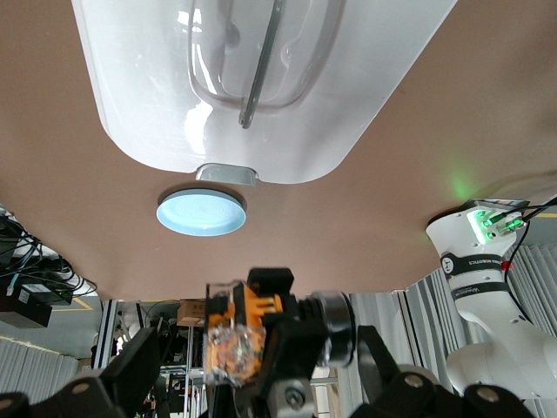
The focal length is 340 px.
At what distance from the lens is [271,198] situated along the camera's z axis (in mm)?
695

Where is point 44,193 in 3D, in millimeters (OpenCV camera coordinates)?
(-445, -31, 631)

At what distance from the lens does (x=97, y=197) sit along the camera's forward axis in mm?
650

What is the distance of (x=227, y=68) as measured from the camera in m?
0.249

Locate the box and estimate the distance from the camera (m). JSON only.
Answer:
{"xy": [139, 96], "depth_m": 0.263}

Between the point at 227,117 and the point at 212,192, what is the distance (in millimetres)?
377

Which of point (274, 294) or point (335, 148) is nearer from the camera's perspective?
point (274, 294)

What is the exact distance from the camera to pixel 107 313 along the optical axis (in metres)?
1.276

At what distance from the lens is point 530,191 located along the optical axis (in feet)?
2.406

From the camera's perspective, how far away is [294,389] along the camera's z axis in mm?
224

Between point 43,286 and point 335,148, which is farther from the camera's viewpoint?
point 43,286

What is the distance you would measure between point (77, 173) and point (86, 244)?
31.2cm

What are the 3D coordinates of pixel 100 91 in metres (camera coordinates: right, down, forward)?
(-0.139, -0.091, 0.258)

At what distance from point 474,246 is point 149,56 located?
2.423ft

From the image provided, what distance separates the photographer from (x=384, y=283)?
1.278m

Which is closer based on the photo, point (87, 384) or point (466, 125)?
point (87, 384)

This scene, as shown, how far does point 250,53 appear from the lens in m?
0.238

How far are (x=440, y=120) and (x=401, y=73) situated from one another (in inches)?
12.25
